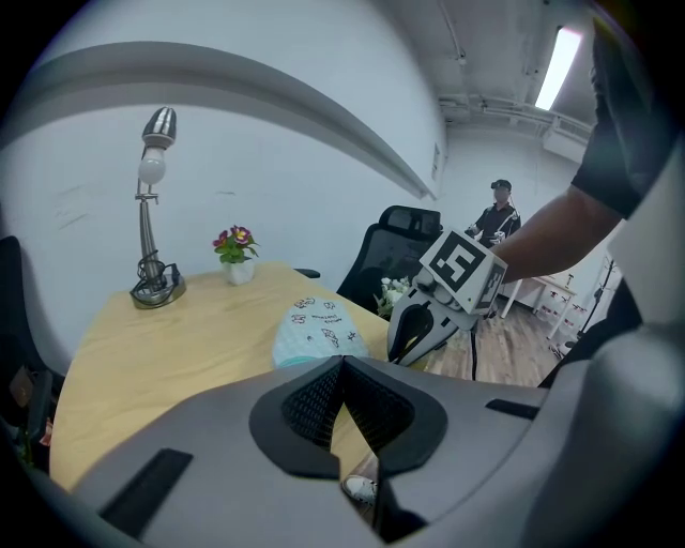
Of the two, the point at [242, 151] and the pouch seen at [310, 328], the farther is the point at [242, 151].
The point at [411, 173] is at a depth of 150.2 centimetres.
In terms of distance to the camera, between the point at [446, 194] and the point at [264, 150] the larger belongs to the point at [446, 194].
